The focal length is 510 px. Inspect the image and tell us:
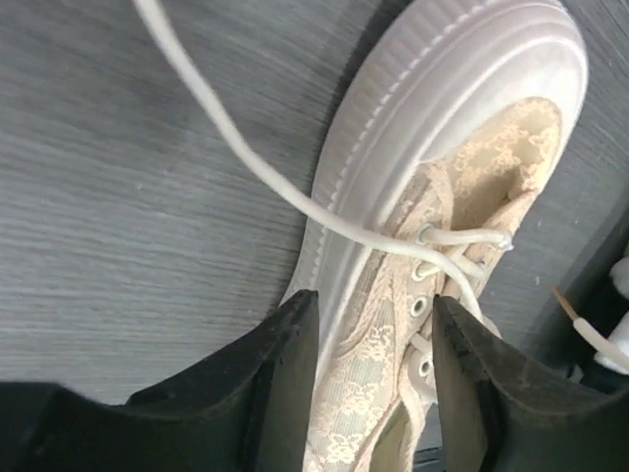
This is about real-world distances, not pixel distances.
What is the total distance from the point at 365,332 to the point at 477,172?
79mm

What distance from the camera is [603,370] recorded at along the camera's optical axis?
1.179 ft

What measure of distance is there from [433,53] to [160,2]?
8.1 cm

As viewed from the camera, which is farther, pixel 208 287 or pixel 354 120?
pixel 208 287

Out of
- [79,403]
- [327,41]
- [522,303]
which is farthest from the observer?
[522,303]

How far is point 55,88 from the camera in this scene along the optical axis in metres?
0.15

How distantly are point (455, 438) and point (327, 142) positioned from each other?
0.12 meters

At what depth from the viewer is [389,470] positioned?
223mm

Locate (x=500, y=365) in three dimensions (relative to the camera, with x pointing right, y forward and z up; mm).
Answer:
(33, 85, -23)

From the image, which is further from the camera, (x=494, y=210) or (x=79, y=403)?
(x=494, y=210)

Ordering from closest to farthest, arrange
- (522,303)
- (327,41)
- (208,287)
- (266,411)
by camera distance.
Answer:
(266,411), (327,41), (208,287), (522,303)

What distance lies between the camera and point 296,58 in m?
0.17

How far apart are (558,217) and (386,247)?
0.20 meters

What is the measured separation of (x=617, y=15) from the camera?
237 mm

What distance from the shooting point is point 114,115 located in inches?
6.26

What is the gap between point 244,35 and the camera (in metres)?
0.16

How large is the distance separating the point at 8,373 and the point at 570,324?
41.5 cm

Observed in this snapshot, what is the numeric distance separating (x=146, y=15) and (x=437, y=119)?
0.291 feet

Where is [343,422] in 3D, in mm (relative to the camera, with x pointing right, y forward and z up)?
(12, 201, -74)

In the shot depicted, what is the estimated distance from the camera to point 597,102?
26.9 centimetres

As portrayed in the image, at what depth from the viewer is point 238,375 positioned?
0.287ft

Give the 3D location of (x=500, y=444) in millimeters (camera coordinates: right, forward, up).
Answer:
(25, 65, -28)

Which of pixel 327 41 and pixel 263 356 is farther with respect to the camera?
pixel 327 41
